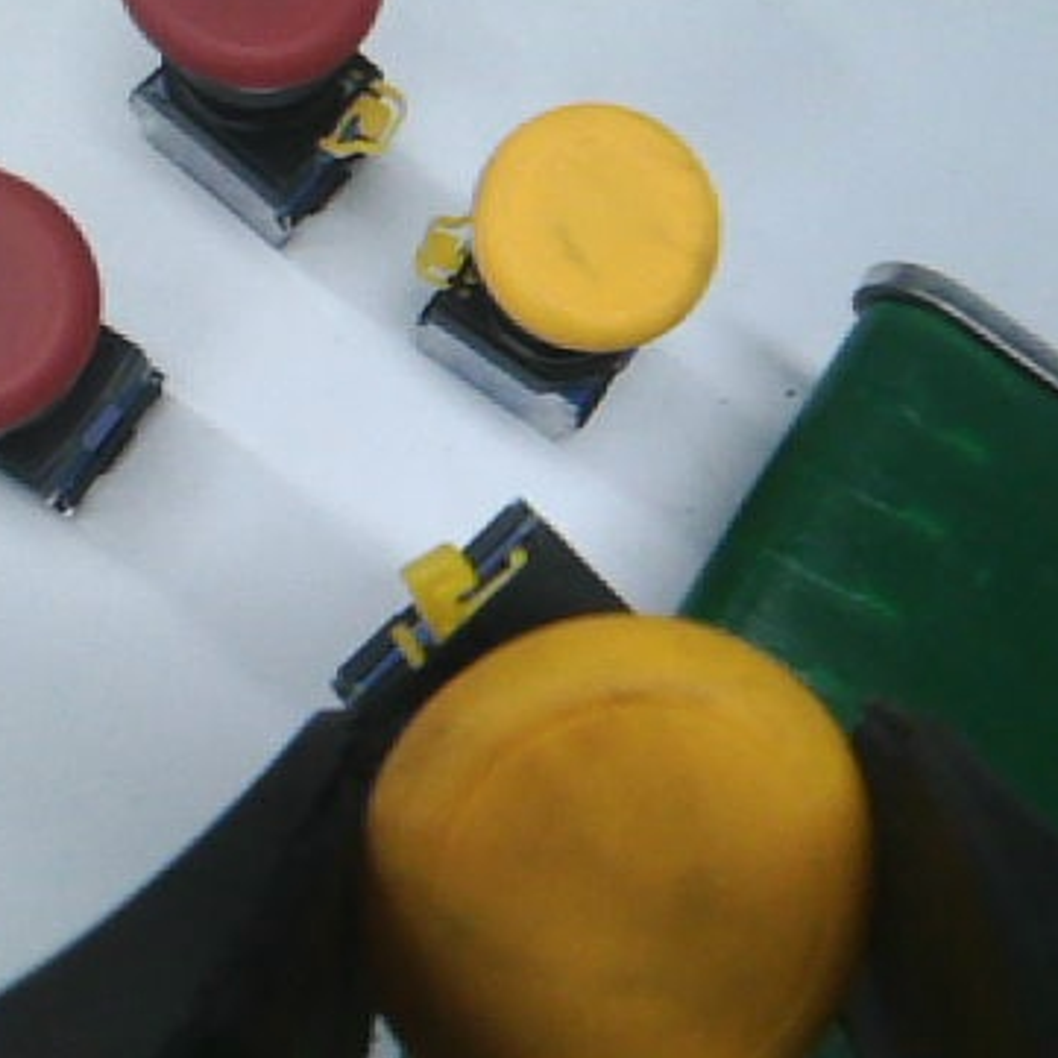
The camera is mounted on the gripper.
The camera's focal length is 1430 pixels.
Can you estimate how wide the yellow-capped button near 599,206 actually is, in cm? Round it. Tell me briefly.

The real-world width of the yellow-capped button near 599,206 is close to 4 centimetres.

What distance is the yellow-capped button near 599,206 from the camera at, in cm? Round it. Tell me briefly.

The distance from the camera to the yellow-capped button near 599,206 is 22 centimetres.

